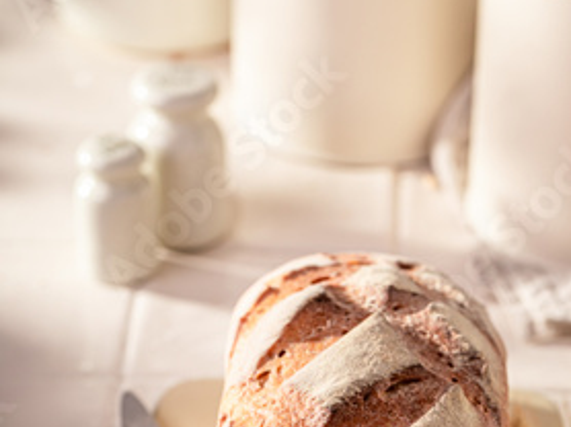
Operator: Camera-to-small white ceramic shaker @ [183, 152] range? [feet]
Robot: 4.4 ft
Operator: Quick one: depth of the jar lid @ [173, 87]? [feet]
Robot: 4.4 ft
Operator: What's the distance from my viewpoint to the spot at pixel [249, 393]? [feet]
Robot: 3.5 ft
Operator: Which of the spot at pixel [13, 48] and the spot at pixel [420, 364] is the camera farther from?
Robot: The spot at pixel [13, 48]
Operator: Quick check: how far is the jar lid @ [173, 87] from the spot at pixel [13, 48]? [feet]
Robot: 0.8 ft
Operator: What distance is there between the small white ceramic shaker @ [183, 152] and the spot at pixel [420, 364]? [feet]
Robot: 1.1 ft
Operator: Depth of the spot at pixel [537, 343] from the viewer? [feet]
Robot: 4.3 ft
